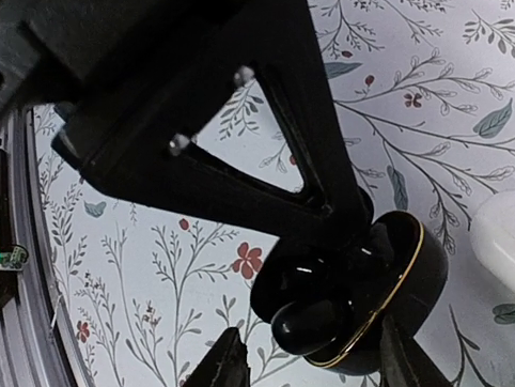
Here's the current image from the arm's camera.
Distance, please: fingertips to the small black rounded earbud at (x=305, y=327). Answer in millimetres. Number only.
8
